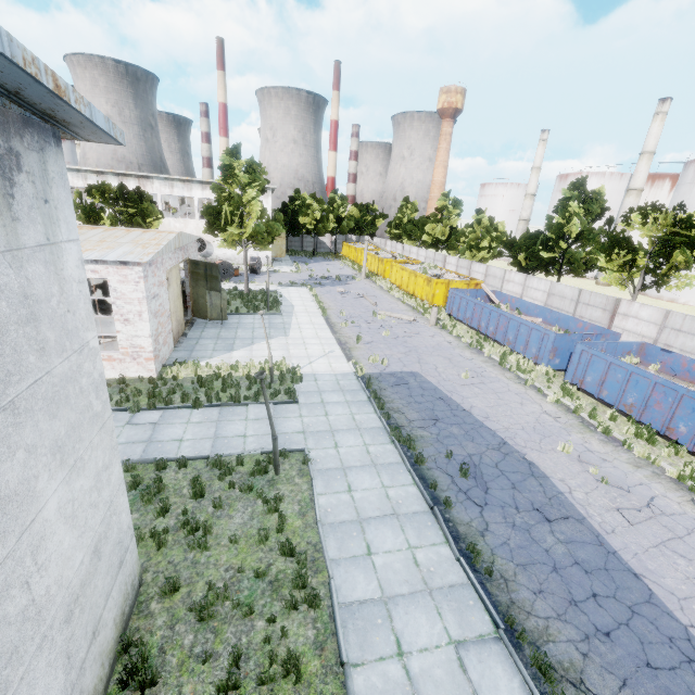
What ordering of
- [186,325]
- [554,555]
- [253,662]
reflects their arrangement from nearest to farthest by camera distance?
[253,662] → [554,555] → [186,325]

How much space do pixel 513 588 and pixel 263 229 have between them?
2805 cm

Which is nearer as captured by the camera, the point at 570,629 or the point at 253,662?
the point at 253,662

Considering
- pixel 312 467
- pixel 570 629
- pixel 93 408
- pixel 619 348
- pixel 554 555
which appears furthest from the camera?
pixel 619 348

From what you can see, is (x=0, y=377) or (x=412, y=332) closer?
(x=0, y=377)

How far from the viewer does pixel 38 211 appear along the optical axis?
12.8 feet

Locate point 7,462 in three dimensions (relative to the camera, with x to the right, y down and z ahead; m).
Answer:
(-3.32, 1.12, 3.38)

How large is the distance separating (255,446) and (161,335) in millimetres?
8378

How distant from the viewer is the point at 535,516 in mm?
9531

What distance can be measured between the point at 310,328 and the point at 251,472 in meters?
14.3

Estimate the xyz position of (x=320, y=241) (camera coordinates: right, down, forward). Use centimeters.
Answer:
(-535, -2129, 6988)

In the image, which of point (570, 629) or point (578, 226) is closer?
point (570, 629)

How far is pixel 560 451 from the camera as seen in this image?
12273 mm

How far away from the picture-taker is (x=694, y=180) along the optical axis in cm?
4306

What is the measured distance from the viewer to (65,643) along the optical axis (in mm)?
4352

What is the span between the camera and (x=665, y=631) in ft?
22.9

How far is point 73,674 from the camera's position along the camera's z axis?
4516mm

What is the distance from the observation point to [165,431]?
463 inches

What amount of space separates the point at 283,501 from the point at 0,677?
628 cm

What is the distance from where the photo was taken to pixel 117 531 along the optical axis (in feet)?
19.4

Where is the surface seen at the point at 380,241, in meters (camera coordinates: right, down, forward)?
(6.39, -20.41, 67.00)

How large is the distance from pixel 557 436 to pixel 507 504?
16.8 feet

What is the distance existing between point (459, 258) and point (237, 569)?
1552 inches
